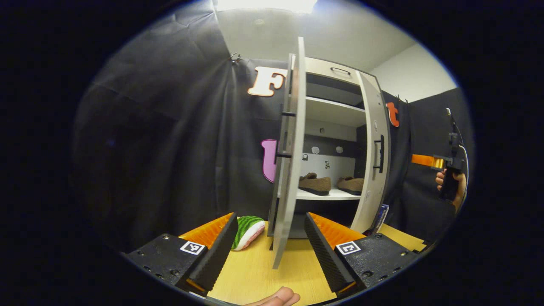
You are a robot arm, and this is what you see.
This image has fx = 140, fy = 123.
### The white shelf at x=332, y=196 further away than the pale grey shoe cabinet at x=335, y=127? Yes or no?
No

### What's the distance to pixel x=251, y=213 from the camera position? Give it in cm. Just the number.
80.3

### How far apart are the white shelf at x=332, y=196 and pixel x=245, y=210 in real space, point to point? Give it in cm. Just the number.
56.4

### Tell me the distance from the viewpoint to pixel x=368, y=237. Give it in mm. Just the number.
62

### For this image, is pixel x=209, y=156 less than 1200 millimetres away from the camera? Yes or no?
Yes

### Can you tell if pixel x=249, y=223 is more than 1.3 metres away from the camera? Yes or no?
No

